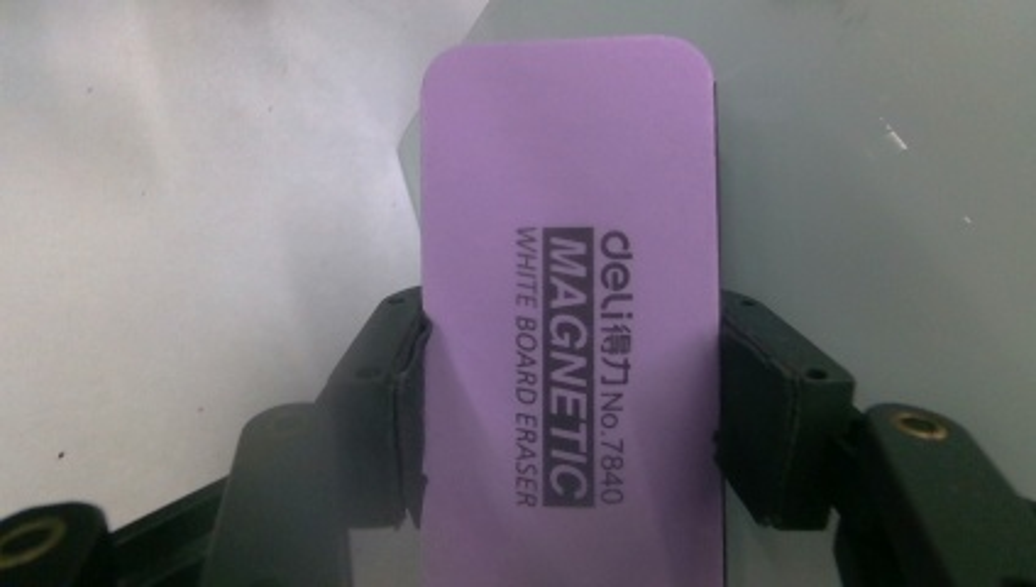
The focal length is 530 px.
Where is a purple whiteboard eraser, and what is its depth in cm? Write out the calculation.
Location: (572, 495)
Opposite edges: (426, 311), (717, 311)
Size in pixels = 717 − 426 = 291 px
True size ≈ 4.3 cm
Distance = focal length × true size ÷ size in pixels = 530 × 4.3 ÷ 291 = 7.8 cm
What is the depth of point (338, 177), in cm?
19.3
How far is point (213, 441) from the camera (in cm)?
14.3
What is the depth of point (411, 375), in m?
0.071
